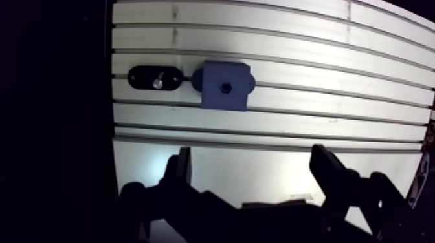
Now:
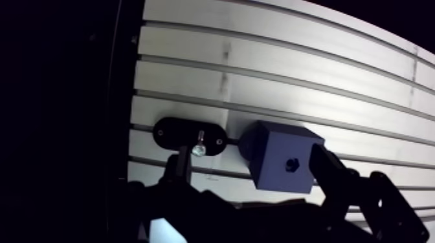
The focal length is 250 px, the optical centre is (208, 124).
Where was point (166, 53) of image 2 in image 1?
[132, 20]
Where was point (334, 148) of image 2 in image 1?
[275, 79]
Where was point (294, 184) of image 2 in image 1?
[230, 103]
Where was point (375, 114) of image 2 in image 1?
[311, 49]
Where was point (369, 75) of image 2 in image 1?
[301, 17]
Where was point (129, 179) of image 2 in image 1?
[114, 118]
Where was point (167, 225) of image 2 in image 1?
[145, 153]
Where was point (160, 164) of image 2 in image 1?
[136, 102]
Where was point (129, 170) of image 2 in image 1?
[114, 110]
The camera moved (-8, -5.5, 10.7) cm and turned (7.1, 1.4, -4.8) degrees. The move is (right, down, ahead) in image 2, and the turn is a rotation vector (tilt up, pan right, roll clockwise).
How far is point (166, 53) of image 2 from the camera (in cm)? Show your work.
In image 1: (132, 20)
Lens distortion: too large to triangulate
Depth by eye: about 32.9 cm
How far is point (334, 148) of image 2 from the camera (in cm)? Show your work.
In image 1: (275, 79)
Lens distortion: too large to triangulate
Depth by eye: about 35.5 cm
